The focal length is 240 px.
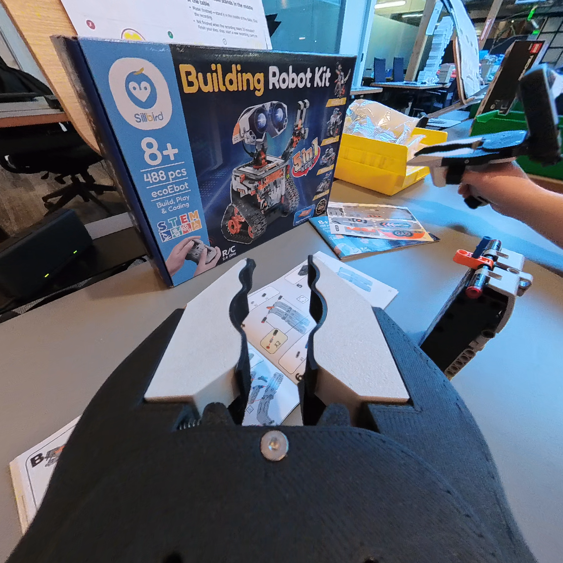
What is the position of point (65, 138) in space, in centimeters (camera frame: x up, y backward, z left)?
(67.7, -112.1, 102.5)

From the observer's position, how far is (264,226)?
35.9cm

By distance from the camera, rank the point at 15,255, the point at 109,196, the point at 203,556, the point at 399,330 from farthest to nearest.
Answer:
the point at 109,196
the point at 15,255
the point at 399,330
the point at 203,556

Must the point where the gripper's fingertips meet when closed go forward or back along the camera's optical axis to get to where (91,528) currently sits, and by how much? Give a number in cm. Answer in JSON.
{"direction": "back", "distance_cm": 11.3}

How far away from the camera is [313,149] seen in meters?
0.34

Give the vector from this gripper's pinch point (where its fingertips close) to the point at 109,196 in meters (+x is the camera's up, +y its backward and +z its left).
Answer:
(0.773, -2.046, 1.598)

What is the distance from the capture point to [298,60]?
0.842ft

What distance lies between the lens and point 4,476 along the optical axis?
6.39 inches

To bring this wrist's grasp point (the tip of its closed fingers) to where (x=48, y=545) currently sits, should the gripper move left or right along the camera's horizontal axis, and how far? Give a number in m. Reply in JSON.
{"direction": "left", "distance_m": 0.040}

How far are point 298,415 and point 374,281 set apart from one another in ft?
0.66

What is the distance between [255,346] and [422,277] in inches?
9.71

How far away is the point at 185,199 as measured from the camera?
0.25 meters

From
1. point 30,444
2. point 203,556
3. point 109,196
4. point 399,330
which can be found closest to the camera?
point 203,556

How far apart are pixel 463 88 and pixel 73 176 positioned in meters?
2.43

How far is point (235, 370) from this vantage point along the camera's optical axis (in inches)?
2.77

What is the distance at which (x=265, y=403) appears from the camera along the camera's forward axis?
0.19 meters

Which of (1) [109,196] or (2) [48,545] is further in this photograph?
(1) [109,196]

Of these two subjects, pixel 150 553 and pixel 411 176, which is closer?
pixel 150 553

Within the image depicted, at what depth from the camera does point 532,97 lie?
312mm

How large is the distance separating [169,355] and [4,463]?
0.701 feet

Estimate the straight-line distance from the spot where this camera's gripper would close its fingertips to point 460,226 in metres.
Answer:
0.44

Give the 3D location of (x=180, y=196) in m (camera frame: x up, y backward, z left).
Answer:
(0.088, -0.244, 0.105)

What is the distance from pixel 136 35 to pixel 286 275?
311 mm

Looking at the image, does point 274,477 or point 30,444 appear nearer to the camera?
point 274,477

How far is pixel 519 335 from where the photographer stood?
0.845ft

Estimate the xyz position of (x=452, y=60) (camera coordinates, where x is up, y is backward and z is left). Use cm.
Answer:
(411.3, -439.7, -317.9)

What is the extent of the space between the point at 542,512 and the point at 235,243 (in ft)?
1.18
